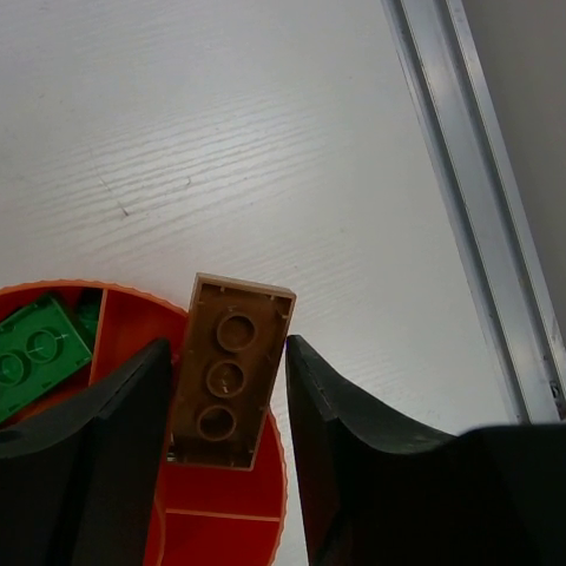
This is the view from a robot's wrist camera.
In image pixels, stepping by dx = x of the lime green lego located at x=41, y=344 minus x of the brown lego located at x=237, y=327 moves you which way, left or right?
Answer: left
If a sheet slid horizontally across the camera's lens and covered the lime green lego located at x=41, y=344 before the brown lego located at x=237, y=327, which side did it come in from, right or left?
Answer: left
